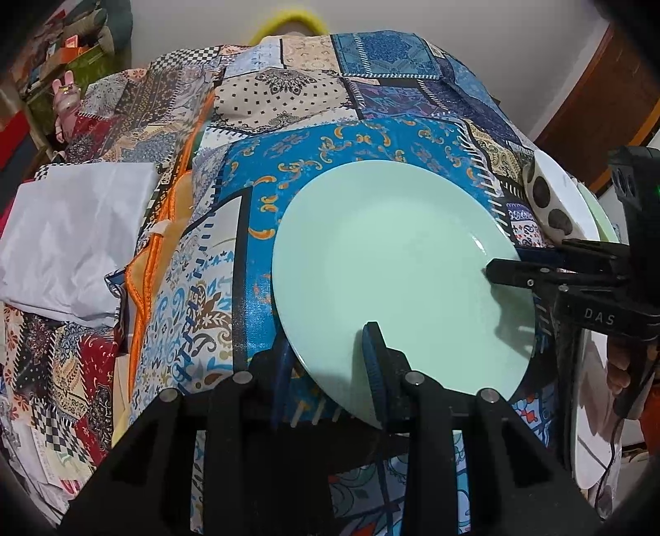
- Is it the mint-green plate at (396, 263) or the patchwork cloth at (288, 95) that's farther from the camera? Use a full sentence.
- Depth comparison of the mint-green plate at (396, 263) and the patchwork cloth at (288, 95): the farther is the patchwork cloth.
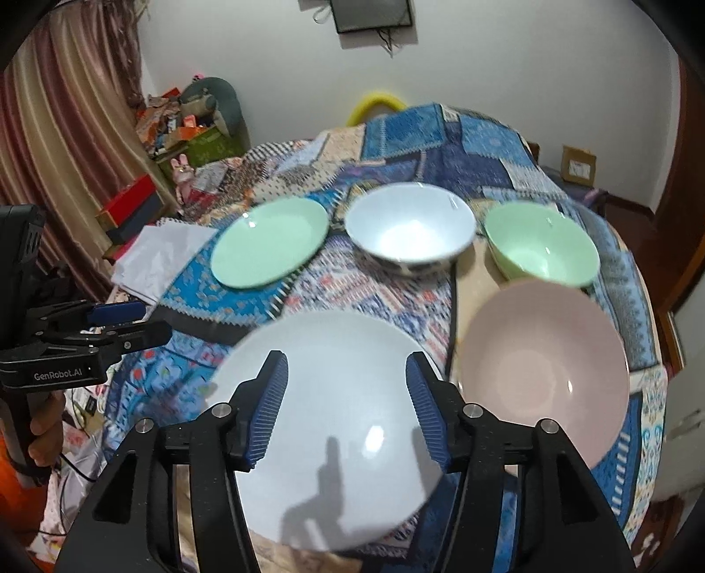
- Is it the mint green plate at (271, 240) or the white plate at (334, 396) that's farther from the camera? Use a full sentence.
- Depth comparison of the mint green plate at (271, 240) and the white plate at (334, 396): the farther is the mint green plate.
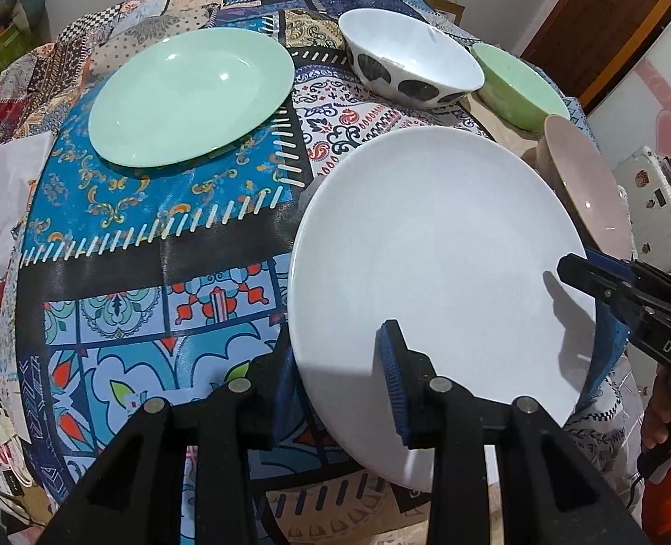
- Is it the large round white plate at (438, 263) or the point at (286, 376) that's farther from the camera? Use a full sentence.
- Depth comparison of the large round white plate at (438, 263) and the point at (286, 376): the farther is the large round white plate at (438, 263).
